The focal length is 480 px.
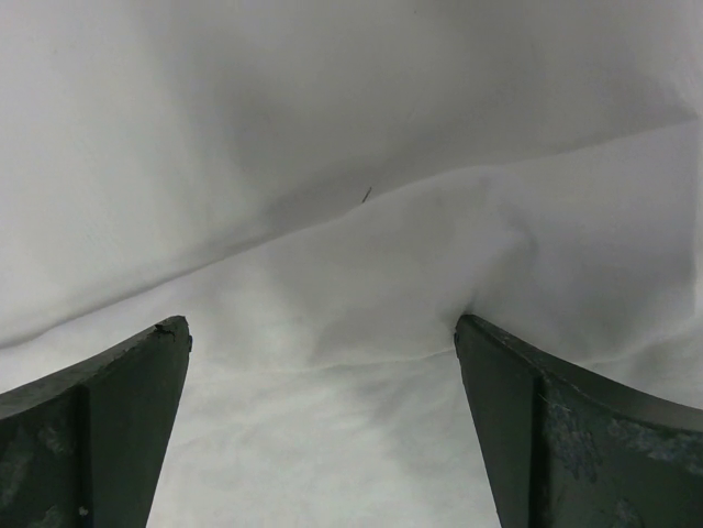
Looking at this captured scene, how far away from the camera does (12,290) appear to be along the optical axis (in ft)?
0.736

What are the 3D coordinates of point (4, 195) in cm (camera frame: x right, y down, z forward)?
(-15.7, -3.1, 20.5)

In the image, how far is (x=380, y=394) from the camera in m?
0.172

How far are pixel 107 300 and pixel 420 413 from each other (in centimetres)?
14.2

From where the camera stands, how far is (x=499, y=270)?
5.69 inches

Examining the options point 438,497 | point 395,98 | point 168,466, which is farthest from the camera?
point 168,466

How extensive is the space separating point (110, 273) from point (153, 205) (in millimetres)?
43

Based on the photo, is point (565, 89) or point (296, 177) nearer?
point (565, 89)

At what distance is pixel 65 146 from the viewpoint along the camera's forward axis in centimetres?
18.5

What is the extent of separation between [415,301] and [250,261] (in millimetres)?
61

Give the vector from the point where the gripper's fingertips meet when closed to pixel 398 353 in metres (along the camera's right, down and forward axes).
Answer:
(0.025, 0.011, 0.016)

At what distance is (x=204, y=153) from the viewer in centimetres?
16.5

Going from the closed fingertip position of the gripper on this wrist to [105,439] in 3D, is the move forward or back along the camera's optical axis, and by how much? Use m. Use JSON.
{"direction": "back", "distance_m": 0.058}

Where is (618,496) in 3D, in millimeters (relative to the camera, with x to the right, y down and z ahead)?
(38, 33, 69)

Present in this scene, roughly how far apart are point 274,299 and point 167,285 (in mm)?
49

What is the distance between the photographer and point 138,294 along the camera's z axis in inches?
7.73

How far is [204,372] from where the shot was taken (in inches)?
7.77

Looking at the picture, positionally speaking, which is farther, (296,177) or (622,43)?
(296,177)

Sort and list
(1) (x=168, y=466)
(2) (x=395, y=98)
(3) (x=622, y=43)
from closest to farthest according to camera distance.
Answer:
(3) (x=622, y=43), (2) (x=395, y=98), (1) (x=168, y=466)

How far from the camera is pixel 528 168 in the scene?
0.133m

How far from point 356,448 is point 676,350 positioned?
4.36 inches

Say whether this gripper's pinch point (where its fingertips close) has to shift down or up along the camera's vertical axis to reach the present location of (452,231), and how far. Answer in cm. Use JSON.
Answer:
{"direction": "up", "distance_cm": 3.0}

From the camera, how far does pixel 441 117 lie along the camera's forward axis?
13.6 centimetres

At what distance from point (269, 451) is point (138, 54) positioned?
6.38 inches

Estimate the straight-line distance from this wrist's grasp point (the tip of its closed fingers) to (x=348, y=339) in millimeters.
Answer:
23

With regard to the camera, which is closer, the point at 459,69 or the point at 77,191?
the point at 459,69

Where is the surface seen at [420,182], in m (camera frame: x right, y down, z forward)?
(0.020, -0.024, 0.144)
